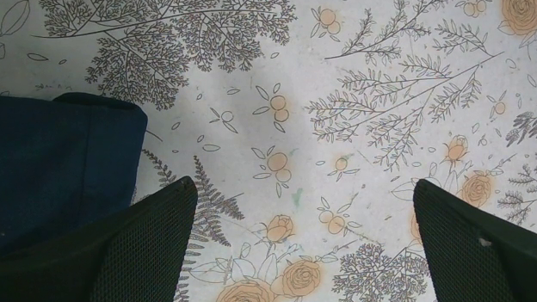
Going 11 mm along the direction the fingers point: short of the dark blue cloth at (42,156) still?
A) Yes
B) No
A
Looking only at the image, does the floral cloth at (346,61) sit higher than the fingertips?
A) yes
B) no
A
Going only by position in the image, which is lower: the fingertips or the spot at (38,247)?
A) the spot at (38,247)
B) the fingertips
A
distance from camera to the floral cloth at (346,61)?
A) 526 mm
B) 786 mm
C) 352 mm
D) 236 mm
D
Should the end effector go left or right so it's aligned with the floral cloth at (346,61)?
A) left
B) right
B
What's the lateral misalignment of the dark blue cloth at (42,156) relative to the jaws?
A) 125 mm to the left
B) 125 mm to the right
A
